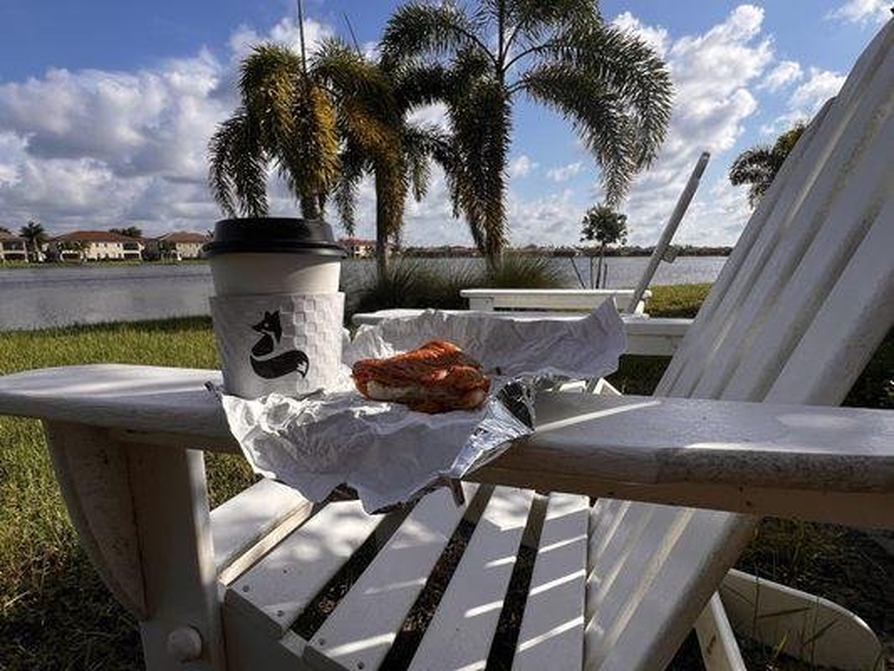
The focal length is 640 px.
[INFO] the black plastic cup lid real-world length: 9.2 centimetres.
[INFO] the paper coffee cup at pixel (277, 306) span across: 9.1 centimetres.
[INFO] the croissant sandwich major axis length: 8.9 centimetres.
[INFO] depth at the paper coffee cup at pixel (277, 306): 43.8 centimetres.
[INFO] the black plastic cup lid at pixel (274, 237) → the aluminum foil wrapper at pixel (403, 435) length: 16.6 centimetres.
[INFO] depth order the aluminum foil wrapper vs the chair backrest slat at pixel (775, 222) - farther: The chair backrest slat.
